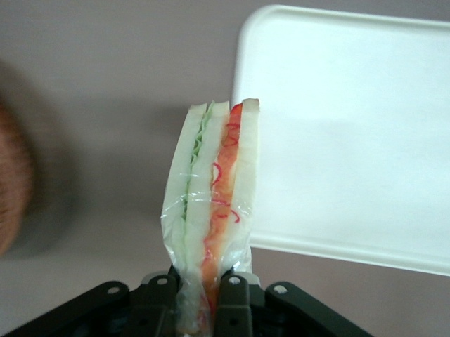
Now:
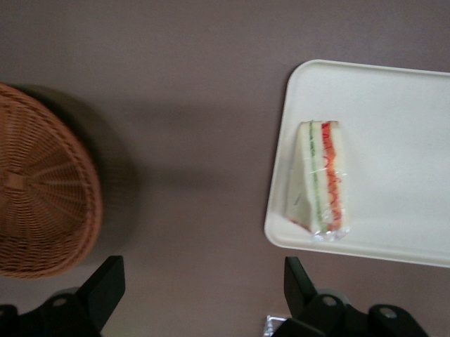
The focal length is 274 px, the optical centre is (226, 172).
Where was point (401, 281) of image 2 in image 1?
[388, 290]
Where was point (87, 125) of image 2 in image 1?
[12, 92]
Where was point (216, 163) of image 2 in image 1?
[164, 141]
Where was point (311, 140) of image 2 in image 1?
moved
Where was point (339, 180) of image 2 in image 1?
moved
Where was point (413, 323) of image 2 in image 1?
on the gripper
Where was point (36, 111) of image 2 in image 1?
out of view
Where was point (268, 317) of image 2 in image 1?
hidden
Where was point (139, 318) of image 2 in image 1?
hidden
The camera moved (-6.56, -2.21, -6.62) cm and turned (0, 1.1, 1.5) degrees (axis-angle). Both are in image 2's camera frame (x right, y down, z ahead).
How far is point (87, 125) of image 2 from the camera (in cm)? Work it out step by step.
In image 1: (12, 92)
Lens distortion: small
Without the rotation = (12, 92) rotated by (0, -1.1, -1.5) degrees = (1, 97)
Shift in x = 1 − 87 = -86 px
Pixels from centre = 1 − 226 = -225 px
Depth = (focal length × move right − pixels from centre × move ahead) / shift = (274 × (-6.56) − (-225) × (-6.62)) / (-86) = (-1797.44 − 1489.5) / (-86) = -3286.94 / (-86) = 38.2 cm
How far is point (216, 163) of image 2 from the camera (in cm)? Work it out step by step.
In image 1: (164, 141)
Lens distortion: small
Without the rotation = (164, 141) rotated by (0, -1.1, -1.5) degrees = (158, 143)
Shift in x = 158 − 216 = -58 px
Pixels from centre = 158 − 226 = -68 px
Depth = (focal length × move right − pixels from centre × move ahead) / shift = (274 × (-6.56) − (-68) × (-6.62)) / (-58) = (-1797.44 − 450.16) / (-58) = -2247.6 / (-58) = 38.8 cm
